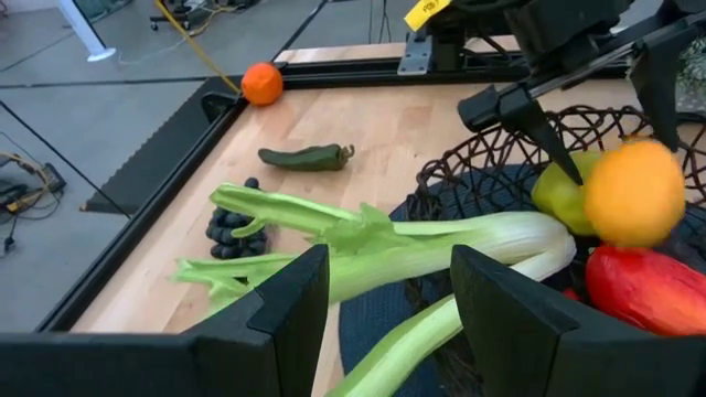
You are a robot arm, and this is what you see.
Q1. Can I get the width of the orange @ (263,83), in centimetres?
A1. 7.0

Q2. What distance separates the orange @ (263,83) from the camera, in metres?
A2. 0.617

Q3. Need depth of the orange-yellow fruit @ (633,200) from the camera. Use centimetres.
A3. 23.9

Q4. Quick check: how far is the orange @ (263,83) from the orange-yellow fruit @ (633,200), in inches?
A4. 21.8

